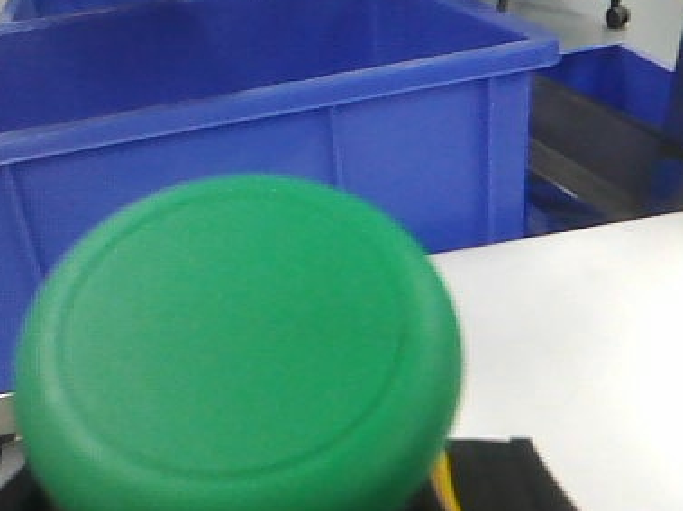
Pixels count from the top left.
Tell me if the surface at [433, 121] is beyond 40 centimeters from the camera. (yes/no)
yes
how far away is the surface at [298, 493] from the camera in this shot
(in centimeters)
7.7 centimeters
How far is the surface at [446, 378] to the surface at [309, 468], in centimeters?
1.5 centimeters
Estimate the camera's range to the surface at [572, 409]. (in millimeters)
468 millimeters
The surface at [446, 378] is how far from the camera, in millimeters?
83 millimeters
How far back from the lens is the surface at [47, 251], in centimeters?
52.4 centimeters
